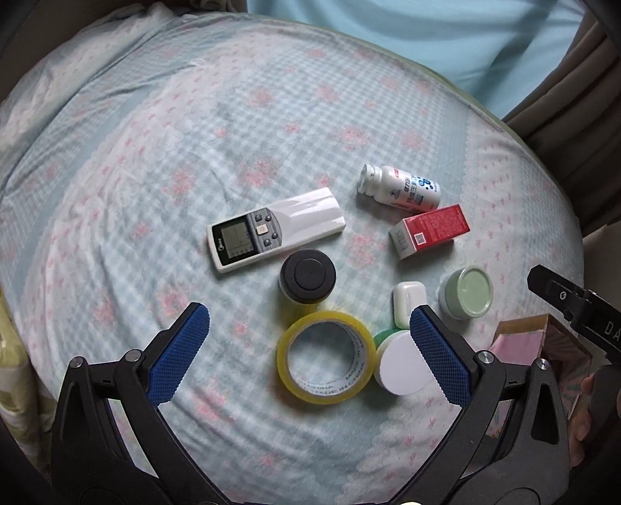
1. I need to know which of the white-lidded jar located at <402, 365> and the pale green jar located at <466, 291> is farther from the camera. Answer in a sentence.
The pale green jar is the more distant one.
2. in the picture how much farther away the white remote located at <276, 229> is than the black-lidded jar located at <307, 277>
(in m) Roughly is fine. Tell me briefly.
Something like 0.04 meters.
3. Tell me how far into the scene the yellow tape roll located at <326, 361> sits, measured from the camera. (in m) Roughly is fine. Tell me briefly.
0.24 meters or so.
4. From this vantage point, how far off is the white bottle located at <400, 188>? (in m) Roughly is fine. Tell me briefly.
0.28 meters or so.
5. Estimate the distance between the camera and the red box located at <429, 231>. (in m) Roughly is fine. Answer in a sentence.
I'd say 0.26 meters.
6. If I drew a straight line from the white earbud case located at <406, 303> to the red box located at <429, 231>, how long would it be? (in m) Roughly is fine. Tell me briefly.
Somewhere around 0.09 meters.
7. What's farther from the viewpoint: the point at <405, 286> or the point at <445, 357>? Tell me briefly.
The point at <405, 286>, I'd say.
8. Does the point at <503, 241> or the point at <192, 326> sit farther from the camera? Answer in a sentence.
The point at <503, 241> is farther.
